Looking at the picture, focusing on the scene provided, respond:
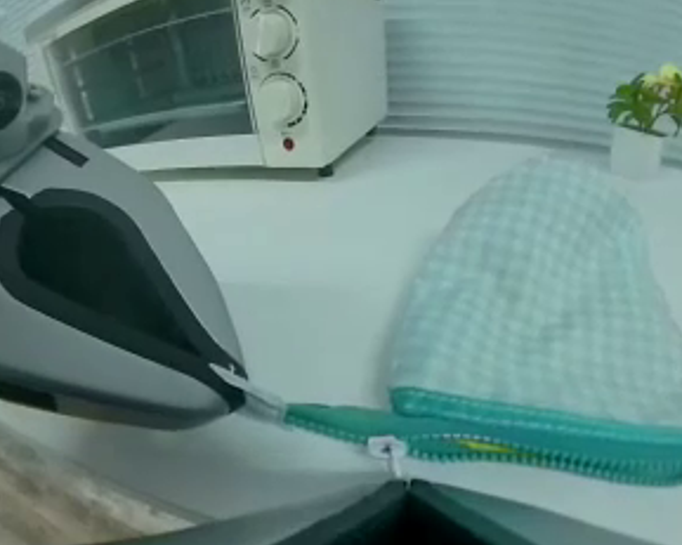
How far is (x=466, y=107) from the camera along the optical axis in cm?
54.1

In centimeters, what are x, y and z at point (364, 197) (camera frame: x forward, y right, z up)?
(34.5, 2.2, 7.3)

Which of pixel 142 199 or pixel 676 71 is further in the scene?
pixel 676 71

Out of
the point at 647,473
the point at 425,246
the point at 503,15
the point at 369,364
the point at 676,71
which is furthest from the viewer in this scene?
the point at 503,15

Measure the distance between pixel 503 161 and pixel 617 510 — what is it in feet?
1.425

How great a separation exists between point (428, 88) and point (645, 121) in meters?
0.330

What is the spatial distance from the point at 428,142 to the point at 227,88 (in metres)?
0.299

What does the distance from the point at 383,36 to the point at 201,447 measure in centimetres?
55.2

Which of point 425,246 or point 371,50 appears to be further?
point 371,50

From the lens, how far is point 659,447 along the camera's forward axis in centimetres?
8.9

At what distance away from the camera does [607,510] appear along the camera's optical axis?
85 millimetres

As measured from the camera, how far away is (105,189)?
11.4 centimetres

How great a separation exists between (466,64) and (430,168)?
0.798 ft

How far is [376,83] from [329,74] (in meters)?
0.169

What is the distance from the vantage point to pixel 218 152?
402 millimetres

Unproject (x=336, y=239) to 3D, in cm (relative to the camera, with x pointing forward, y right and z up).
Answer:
(27.5, -0.4, 2.5)

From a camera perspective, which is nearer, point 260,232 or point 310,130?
point 260,232

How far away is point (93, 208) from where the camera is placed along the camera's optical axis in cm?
10.9

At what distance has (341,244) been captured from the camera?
0.268 metres

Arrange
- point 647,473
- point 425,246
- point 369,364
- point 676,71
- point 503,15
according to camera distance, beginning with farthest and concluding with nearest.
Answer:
point 503,15 → point 676,71 → point 425,246 → point 369,364 → point 647,473

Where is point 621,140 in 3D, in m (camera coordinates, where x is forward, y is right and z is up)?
(0.360, 0.346, 0.181)

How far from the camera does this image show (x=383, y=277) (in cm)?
22.3

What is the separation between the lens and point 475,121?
54.8 cm
